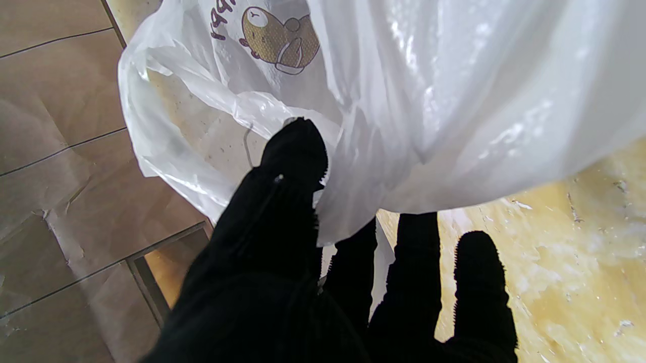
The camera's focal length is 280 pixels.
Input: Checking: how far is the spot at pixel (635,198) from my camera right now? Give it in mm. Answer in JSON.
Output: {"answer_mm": 140}
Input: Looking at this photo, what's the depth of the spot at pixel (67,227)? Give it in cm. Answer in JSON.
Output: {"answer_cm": 47.4}
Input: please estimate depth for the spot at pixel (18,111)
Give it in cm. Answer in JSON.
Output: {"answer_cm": 49.2}
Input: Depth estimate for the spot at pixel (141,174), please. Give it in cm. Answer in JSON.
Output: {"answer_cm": 51.3}
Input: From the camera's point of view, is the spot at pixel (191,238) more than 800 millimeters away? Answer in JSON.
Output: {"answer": false}
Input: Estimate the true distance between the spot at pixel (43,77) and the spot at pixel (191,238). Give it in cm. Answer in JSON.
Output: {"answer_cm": 41.4}
